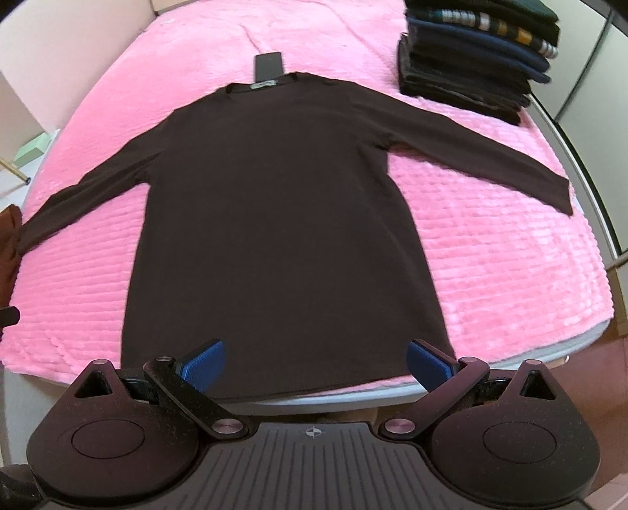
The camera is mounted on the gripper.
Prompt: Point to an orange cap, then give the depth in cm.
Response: This image doesn't seem to have an orange cap in it.

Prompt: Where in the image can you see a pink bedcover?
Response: (491,267)

